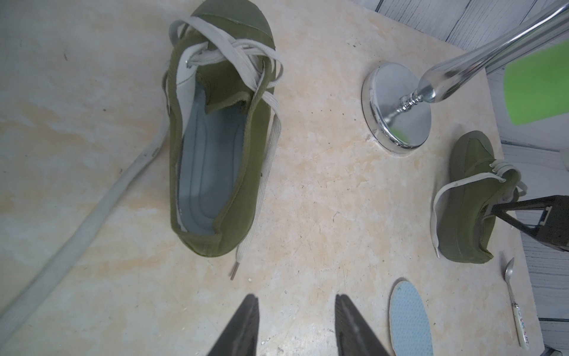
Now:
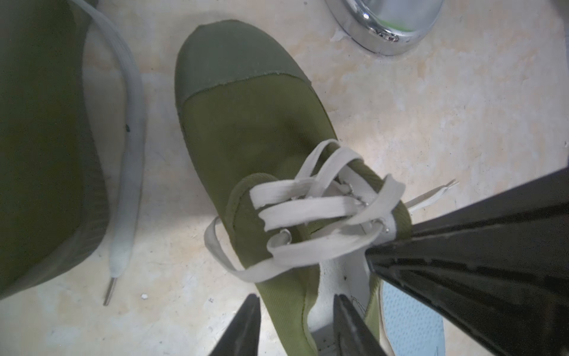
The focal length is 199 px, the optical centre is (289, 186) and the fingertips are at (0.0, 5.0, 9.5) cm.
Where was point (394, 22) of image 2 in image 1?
[400, 135]
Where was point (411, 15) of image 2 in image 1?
[411, 134]
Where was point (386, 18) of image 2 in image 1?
[395, 132]
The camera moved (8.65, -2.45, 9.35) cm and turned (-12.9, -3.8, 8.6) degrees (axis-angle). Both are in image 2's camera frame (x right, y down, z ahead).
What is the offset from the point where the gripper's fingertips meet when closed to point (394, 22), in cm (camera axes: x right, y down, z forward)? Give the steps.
Same point in image 1: (400, 135)
Lens distortion: small, but non-square pixels can throw off triangulation
Depth: about 18.7 cm
Right of the camera: about 9.8 cm
Down from the camera: about -14.5 cm
From the fingertips = (right, down, depth) - fingertips = (9.8, -14.5, 18.7) - (0.0, 5.0, 9.5) = (9.8, -19.5, 9.2) cm
If I closed now, would that point be between the fingertips? no
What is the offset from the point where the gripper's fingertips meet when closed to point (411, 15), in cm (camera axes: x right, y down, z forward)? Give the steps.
Same point in image 1: (411, 134)
Lens distortion: small, but non-square pixels can throw off triangulation
Depth: about 19.4 cm
Right of the camera: about 11.9 cm
Down from the camera: about -15.6 cm
From the fingertips = (right, down, depth) - fingertips = (11.9, -15.6, 19.4) - (0.0, 5.0, 9.5) = (11.9, -20.6, 9.9) cm
If I closed now, would that point be between the fingertips? no
